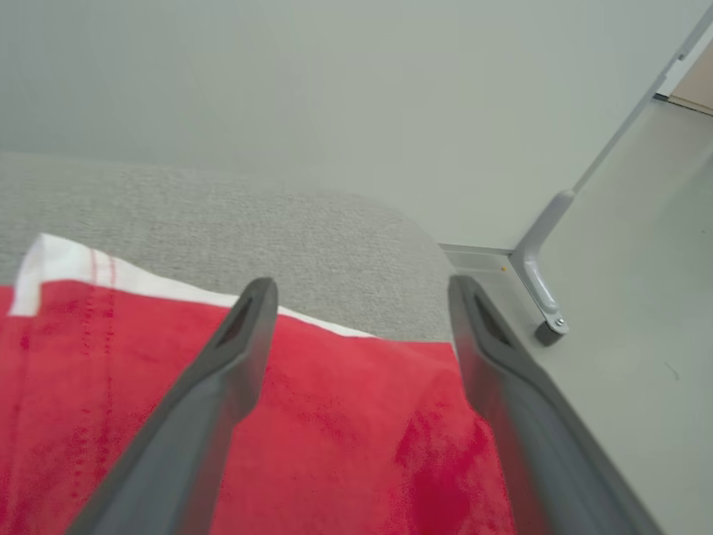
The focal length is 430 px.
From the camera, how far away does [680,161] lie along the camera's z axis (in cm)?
219.4

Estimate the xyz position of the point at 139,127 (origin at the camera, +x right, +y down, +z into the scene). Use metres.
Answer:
(-0.271, -0.175, 0.525)

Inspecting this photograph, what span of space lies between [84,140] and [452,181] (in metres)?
0.528

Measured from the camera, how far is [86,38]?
0.440 meters

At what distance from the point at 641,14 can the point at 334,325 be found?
0.639 meters

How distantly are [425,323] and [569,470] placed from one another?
0.636 feet

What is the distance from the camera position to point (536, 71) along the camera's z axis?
59.3cm

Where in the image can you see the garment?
[47,431]

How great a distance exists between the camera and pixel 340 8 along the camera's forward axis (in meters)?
0.481

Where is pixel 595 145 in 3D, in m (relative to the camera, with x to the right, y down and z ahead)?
(0.395, -0.203, 0.717)

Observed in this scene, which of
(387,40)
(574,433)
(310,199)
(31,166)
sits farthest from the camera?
(387,40)

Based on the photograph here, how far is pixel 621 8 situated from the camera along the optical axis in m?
0.553

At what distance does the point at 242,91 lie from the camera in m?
0.524

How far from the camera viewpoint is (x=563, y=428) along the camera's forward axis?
0.230 feet

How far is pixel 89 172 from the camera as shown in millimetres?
244

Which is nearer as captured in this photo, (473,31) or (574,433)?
(574,433)

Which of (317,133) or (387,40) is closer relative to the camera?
(387,40)

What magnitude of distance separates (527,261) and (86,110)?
0.775 metres
